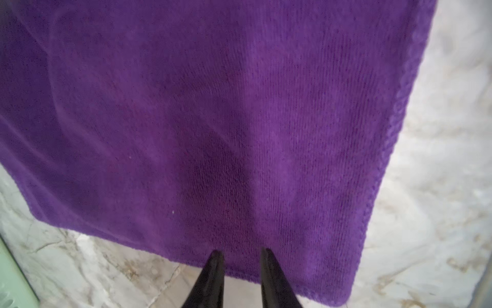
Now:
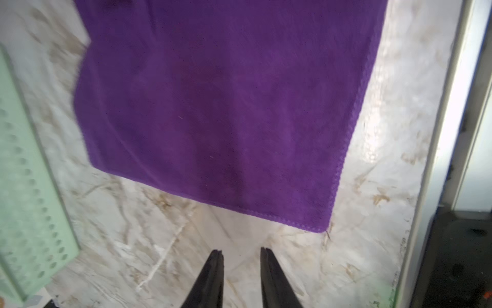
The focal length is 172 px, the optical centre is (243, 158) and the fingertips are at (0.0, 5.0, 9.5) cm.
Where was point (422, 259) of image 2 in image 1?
out of view
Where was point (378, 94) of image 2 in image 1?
[419, 177]
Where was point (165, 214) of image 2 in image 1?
[133, 283]
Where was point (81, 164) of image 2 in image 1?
[26, 218]
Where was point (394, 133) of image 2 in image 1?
[440, 232]
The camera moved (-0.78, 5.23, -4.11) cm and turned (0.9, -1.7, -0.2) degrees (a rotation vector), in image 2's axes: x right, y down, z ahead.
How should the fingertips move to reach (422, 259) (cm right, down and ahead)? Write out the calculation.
Match in image 1: out of view, so can't triangulate
Estimated depth ≈ 14.3 cm
Right of the camera ≈ 15.0 cm
Down from the camera ≈ 7.8 cm
Offset = (right, down, depth) - fingertips = (15.0, 7.8, 14.3) - (0.0, 5.0, 9.5) = (15.0, 2.8, 4.8) cm
If I closed now, would that point be between the fingertips? no
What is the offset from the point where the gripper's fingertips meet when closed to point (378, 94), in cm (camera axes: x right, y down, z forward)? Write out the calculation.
Match in image 1: (419, 177)
Lens distortion: small
Corrected for the turn = (419, 177) rotated by (-0.9, 1.7, 0.2) degrees = (430, 181)
Disparity in y = 181 - 94 = 87 px
Pixels from centre = 181 - 158 = 23 px
Depth = (focal length * move down - pixels from centre * move ahead) / disparity = (172 * 5.23 - 23 * (-4.11)) / 87 = (899.56 - (-94.53)) / 87 = 994.09 / 87 = 11.4 cm
Right of the camera ≈ 8.9 cm
Down from the camera ≈ -4.0 cm
Offset = (right, down, depth) - fingertips = (8.9, -4.0, 11.4) - (0.0, 5.0, 9.5) = (8.9, -9.0, 1.9) cm
If I closed now, would that point be between the fingertips? no
